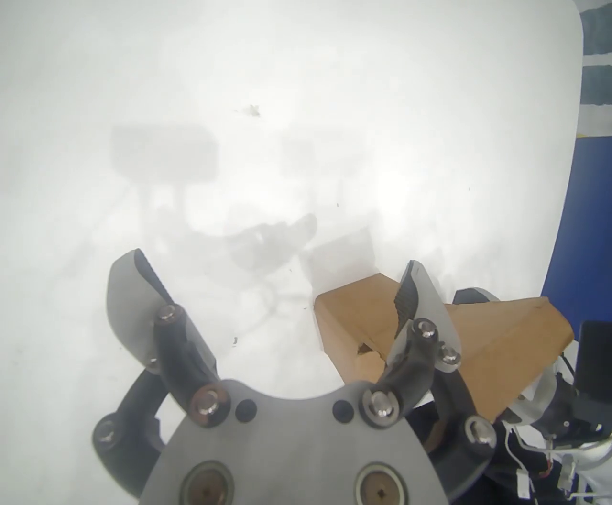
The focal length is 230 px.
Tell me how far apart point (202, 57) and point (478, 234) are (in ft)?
1.156

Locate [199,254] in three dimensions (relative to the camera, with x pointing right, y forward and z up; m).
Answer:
(-0.084, 0.196, -0.002)

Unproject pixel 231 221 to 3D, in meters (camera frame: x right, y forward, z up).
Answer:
(-0.056, 0.196, 0.027)

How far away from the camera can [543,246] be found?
341 mm

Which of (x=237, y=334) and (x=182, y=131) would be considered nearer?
(x=182, y=131)

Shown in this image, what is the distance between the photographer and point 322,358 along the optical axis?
0.876 feet

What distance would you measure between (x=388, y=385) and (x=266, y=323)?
18.1cm

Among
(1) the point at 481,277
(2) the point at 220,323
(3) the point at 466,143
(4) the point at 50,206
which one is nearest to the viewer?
(4) the point at 50,206

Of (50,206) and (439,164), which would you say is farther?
(439,164)

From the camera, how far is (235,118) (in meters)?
0.175

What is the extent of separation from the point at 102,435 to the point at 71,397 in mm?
218

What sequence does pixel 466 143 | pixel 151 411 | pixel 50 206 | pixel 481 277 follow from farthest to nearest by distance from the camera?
pixel 481 277 > pixel 466 143 > pixel 50 206 > pixel 151 411

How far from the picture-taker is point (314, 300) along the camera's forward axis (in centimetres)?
24.2

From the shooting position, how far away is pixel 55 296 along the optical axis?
0.170 metres

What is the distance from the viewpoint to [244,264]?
210mm

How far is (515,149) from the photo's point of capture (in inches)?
10.56

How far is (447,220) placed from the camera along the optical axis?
0.266 meters

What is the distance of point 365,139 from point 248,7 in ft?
0.446

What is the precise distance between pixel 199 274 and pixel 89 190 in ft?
0.334

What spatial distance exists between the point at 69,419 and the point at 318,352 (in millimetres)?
257

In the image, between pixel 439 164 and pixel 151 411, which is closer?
pixel 151 411

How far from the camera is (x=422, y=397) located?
0.065 metres

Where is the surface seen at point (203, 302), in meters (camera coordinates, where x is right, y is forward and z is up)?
(-0.086, 0.208, -0.046)
